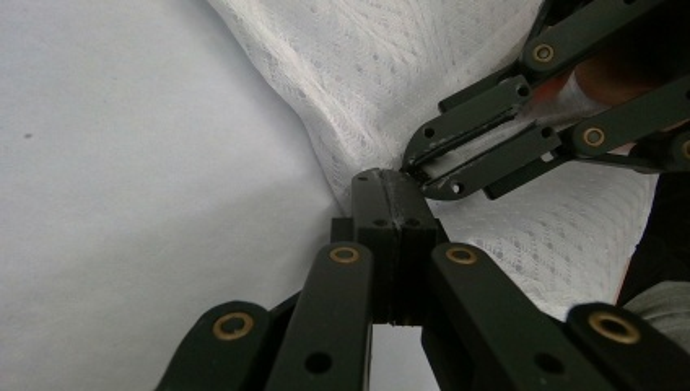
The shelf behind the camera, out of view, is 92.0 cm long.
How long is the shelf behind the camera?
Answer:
The shelf behind the camera is 92.0 cm long.
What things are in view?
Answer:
Two black grippers, white mesh fabric, a plain white surface, part of a hand
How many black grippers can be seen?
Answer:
Two grippers
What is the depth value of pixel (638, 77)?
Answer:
approx. 111 mm
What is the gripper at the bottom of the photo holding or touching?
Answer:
Its closed jaws appear to be touching the edge of a white mesh fabric.
